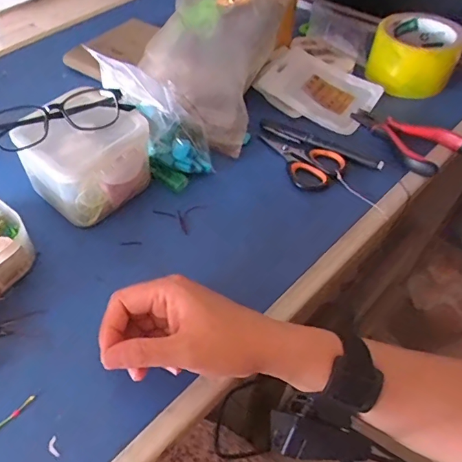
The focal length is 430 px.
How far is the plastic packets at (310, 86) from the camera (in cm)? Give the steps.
Edges: (269, 63), (369, 111)
Actual span ≈ 14.0 cm
Span in pixels = √((369 − 269)² + (111 − 63)²) = 111 px
Distance from the camera = focal length × actual span / span in pixels = 430 × 14.0 / 111 = 54.2 cm
